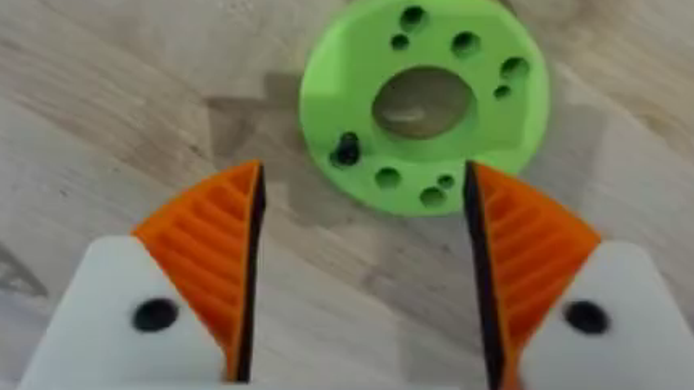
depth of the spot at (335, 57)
7.7 in.
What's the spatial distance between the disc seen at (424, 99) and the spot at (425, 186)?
1.3 in.
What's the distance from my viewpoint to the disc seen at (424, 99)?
8.7 in.
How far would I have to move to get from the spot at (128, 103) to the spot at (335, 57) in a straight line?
3.4 in.
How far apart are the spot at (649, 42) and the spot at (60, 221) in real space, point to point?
9.8 in.
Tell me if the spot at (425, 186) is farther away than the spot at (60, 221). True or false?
False.
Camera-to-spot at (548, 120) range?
8.9 in.
